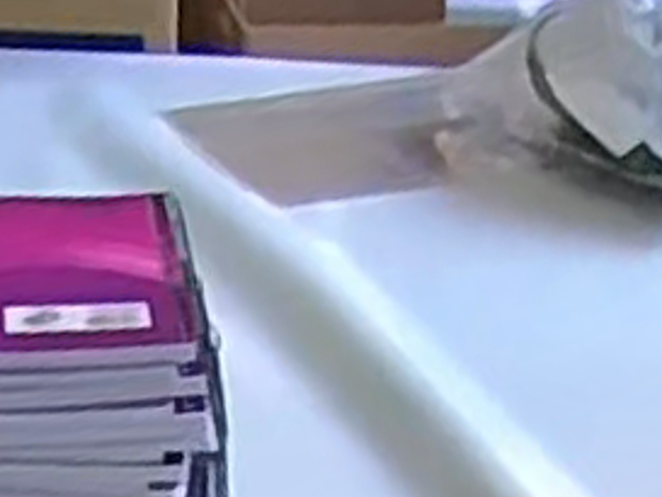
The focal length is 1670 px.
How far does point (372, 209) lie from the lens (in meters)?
1.074

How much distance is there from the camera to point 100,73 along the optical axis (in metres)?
1.244

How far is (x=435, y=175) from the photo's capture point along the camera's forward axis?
4.031 feet

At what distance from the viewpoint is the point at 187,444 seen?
0.591 meters

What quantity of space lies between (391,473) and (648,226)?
0.401 metres

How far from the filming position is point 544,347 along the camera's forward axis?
91.5 centimetres

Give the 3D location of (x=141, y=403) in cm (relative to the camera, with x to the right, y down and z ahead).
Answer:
(-6.6, 5.4, 58.5)

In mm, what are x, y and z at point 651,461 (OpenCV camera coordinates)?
(158, 105, 813)

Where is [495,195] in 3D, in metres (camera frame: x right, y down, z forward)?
(0.111, -0.036, 1.119)

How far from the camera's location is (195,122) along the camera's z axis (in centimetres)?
117.5

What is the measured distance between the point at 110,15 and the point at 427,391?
571mm

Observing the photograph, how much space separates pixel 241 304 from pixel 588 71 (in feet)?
1.159

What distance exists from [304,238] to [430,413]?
22.2cm

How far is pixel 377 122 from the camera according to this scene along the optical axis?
48.00 inches

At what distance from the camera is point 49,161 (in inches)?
42.52

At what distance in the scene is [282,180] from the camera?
1200mm
